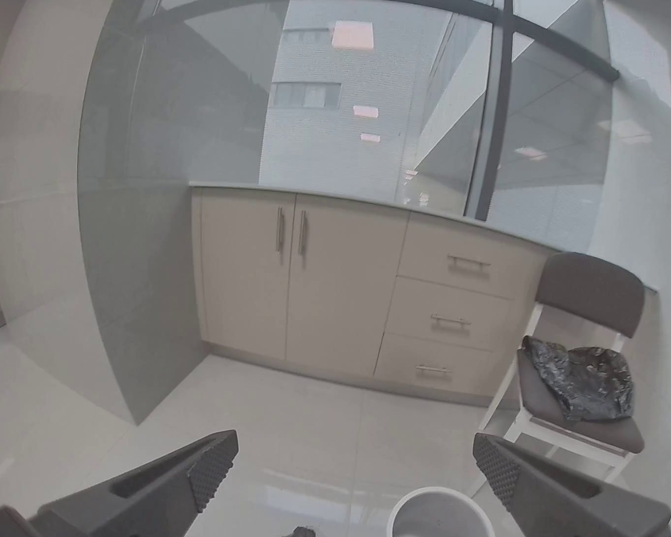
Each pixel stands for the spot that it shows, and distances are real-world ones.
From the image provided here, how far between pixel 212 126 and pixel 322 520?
138.2 cm

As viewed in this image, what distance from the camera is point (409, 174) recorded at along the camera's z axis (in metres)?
1.379

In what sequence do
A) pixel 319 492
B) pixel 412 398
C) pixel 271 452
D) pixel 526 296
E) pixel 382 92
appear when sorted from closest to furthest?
1. pixel 319 492
2. pixel 271 452
3. pixel 526 296
4. pixel 412 398
5. pixel 382 92

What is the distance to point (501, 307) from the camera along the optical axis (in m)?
0.804

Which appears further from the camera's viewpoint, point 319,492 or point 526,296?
point 526,296

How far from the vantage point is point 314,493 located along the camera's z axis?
21.93 inches

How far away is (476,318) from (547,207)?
0.881 meters

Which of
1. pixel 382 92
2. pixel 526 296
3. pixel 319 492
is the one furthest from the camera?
pixel 382 92

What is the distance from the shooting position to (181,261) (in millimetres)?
895

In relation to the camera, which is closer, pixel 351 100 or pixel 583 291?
pixel 583 291

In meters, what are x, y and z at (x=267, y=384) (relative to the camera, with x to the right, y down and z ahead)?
(-0.299, 0.492, 1.002)

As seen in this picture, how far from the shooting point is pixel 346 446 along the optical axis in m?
0.740

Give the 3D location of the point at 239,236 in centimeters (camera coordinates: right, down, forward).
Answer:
(-34.9, -12.1, 90.6)

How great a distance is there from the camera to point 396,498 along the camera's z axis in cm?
55.1

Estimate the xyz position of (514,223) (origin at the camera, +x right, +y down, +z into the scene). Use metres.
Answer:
(0.943, -0.269, 1.179)

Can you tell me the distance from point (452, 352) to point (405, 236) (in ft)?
1.587

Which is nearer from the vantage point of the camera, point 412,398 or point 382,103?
point 412,398

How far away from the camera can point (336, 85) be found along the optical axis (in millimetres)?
1308

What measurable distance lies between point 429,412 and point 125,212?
131.1cm

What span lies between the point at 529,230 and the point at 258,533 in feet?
5.650

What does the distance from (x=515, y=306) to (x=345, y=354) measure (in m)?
0.680

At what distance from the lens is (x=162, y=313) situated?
80.8 centimetres

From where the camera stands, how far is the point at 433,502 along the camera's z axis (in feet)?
1.281
